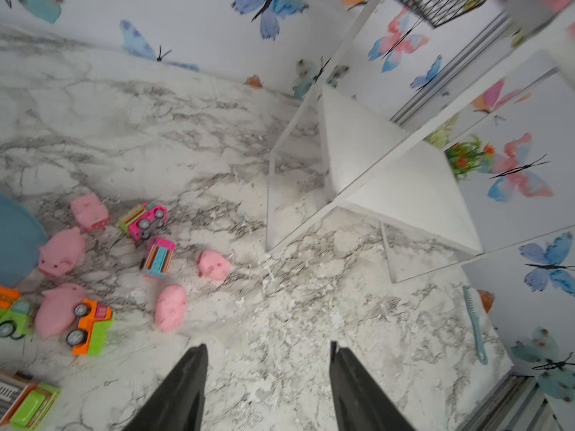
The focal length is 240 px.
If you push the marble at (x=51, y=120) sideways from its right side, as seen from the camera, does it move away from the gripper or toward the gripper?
away from the gripper
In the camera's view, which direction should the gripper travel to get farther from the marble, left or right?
right
